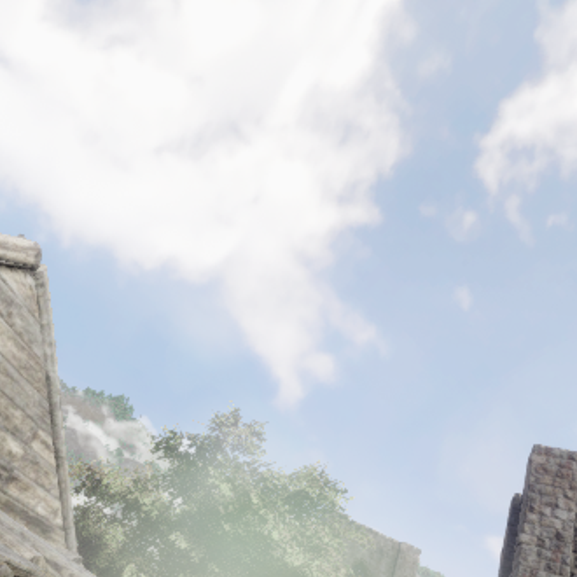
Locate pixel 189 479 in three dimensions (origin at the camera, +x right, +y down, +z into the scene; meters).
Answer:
(-3.44, 6.64, 18.18)

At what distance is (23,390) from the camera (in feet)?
23.8

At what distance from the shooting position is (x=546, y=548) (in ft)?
54.0

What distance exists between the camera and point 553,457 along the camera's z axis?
59.7 feet

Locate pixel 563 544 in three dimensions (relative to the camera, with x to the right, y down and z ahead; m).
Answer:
(8.01, 7.64, 16.45)

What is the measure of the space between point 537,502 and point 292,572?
798 cm

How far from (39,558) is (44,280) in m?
3.92

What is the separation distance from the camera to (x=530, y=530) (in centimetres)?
1684

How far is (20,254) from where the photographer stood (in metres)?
6.88

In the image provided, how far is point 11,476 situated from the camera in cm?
715

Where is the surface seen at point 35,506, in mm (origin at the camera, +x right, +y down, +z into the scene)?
(-3851, 3311, 7704)

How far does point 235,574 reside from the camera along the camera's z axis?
13978mm

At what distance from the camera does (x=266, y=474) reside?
50.6 feet

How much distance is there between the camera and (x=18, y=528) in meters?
5.13
